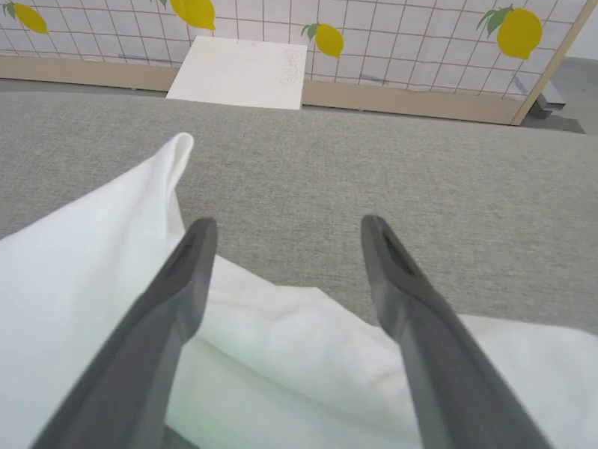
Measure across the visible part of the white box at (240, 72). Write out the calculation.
Physical size ≈ 22.1 cm
Opposite edges: (180, 67), (303, 78)
Size in pixels = √((303 − 180)² + (78 − 67)²) = 123 px
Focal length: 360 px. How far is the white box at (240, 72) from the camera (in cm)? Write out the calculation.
Distance from the camera = focal length × physical size / size in pixels = 360 × 22.1 / 123 = 64.7 cm
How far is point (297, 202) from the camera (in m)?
0.191
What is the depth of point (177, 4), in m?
0.659
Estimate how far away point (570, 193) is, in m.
0.203
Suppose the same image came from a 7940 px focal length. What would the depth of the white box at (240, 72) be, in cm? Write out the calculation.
Distance from the camera = focal length × physical size / size in pixels = 7940 × 22.1 / 123 = 1426.6 cm
